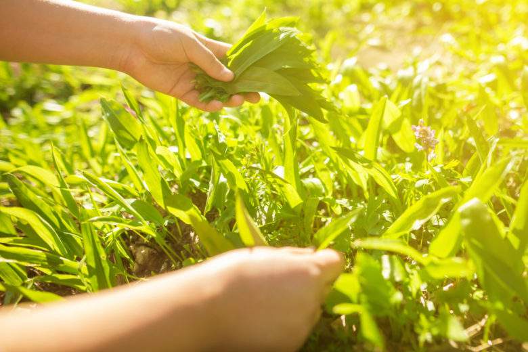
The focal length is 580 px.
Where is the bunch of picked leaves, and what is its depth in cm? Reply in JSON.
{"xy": [271, 68], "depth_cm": 77.5}
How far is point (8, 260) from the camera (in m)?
0.71
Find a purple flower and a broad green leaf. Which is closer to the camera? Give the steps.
Purple flower: pixel (425, 139), depth: about 75.8 cm
Broad green leaf: pixel (491, 254), depth: about 60.0 cm
Comparison: 60.0 < 75.8
Closer to the camera: broad green leaf
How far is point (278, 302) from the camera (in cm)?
55.6
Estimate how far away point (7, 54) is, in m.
0.82
